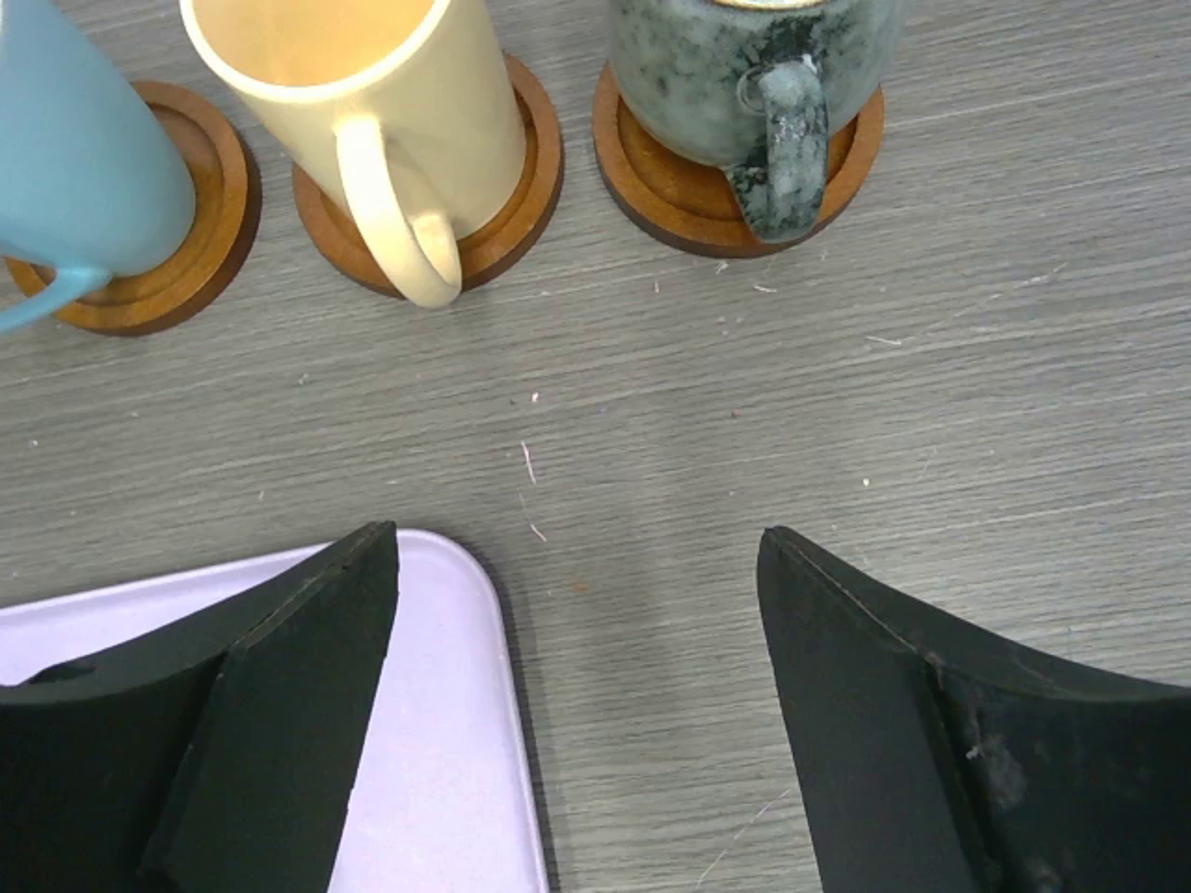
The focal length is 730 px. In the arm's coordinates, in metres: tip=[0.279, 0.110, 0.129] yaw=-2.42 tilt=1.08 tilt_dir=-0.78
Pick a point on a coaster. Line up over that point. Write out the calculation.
Coaster: at (680, 199)
Going straight down, the gripper lands at: (619, 569)
Gap right in the picture ~ 0.025 m
Gap up in the picture ~ 0.137 m
Picture right, in the arm's axes = (cos(yaw), sin(yaw)) = (cos(-2.42), sin(-2.42)) = (-0.751, -0.661)
Picture up, in the arm's axes = (-sin(yaw), cos(yaw)) = (0.661, -0.751)
Move = gap right * picture right + gap up * picture up = 0.025 * (-0.751, -0.661) + 0.137 * (0.661, -0.751) = (0.072, -0.119) m
Target = tip + move = (0.279, 0.110) + (0.072, -0.119) = (0.351, -0.009) m
Distance to move = sqrt(0.072**2 + (-0.119)**2) = 0.139 m
Lined up to begin with (within 0.02 m)? 0.139 >= 0.02, so no
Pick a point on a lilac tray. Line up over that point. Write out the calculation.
Lilac tray: at (440, 813)
Going straight down, the gripper lands at: (619, 569)
Gap right in the picture ~ -0.064 m
Gap up in the picture ~ -0.085 m
Picture right, in the arm's axes = (cos(yaw), sin(yaw)) = (cos(-2.42), sin(-2.42)) = (-0.751, -0.661)
Picture up, in the arm's axes = (-sin(yaw), cos(yaw)) = (0.661, -0.751)
Move = gap right * picture right + gap up * picture up = -0.064 * (-0.751, -0.661) + (-0.085) * (0.661, -0.751) = (-0.008, 0.106) m
Target = tip + move = (0.279, 0.110) + (-0.008, 0.106) = (0.271, 0.216) m
Distance to move = sqrt((-0.008)**2 + 0.106**2) = 0.106 m
Lined up to begin with (within 0.02 m)? 0.106 >= 0.02, so no
